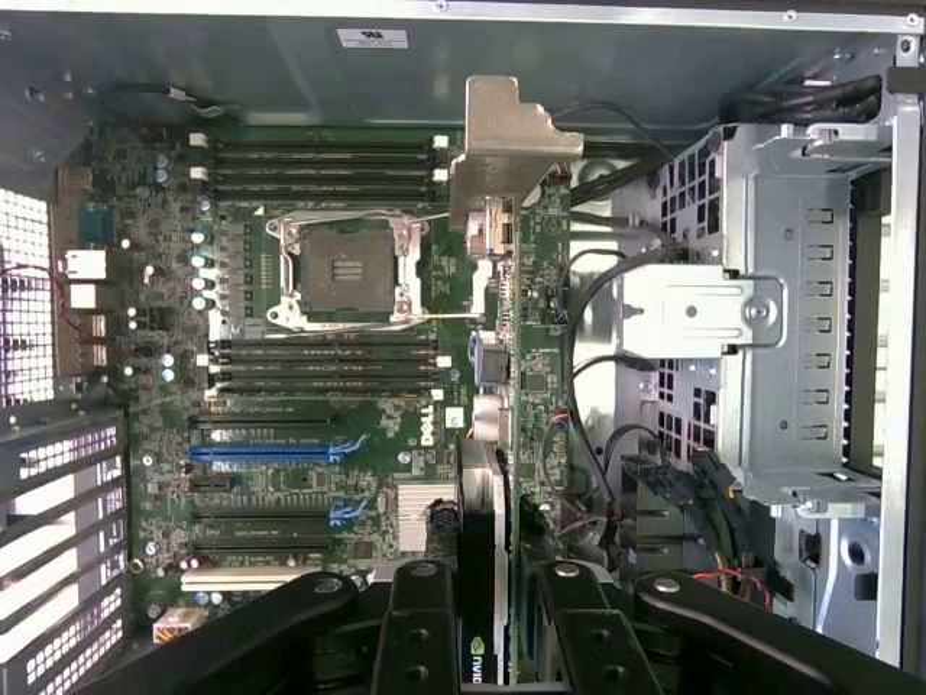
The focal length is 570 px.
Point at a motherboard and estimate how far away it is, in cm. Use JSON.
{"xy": [290, 377], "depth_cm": 36.3}
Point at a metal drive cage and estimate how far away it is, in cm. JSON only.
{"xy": [810, 333], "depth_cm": 29.8}
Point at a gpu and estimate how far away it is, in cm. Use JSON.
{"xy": [476, 529], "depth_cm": 13.4}
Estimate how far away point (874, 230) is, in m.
0.297
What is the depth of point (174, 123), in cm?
35.2
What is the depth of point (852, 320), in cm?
29.9
